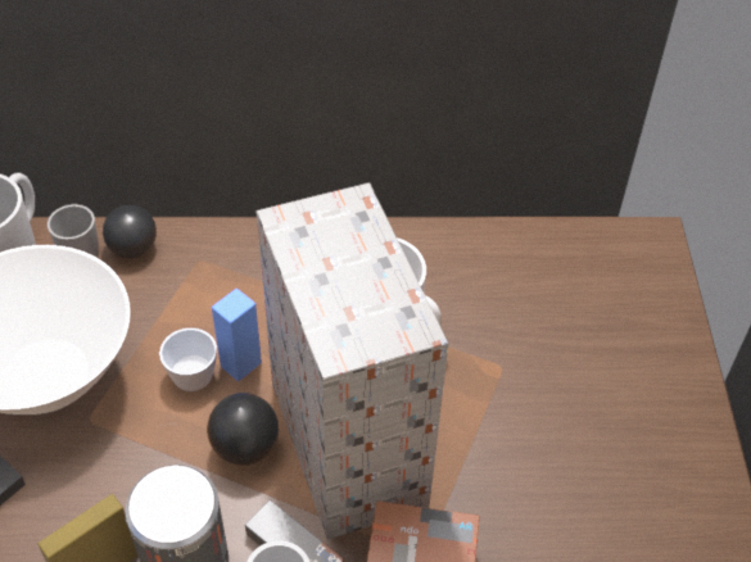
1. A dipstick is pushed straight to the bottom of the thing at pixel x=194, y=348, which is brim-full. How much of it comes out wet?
3.5 cm
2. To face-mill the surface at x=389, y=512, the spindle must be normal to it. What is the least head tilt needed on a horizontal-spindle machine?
90 deg
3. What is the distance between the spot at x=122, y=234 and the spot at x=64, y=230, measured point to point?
8.0 cm
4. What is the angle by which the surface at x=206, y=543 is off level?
90 deg
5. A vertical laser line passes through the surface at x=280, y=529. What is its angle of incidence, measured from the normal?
0 deg
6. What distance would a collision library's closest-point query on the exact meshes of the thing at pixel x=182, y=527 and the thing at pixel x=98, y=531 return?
0.6 cm
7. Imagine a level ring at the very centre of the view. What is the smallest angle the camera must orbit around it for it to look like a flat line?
51 deg
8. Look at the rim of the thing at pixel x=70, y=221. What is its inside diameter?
4.4 cm
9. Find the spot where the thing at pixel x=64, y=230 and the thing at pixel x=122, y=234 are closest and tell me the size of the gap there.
0.5 cm
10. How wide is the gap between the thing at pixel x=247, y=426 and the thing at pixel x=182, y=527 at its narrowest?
5.4 cm
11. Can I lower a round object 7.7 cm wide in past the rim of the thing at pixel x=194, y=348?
no
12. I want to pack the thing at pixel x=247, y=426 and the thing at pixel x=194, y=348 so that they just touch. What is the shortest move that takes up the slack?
4.0 cm
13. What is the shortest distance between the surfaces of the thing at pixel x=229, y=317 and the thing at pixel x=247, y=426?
4.1 cm
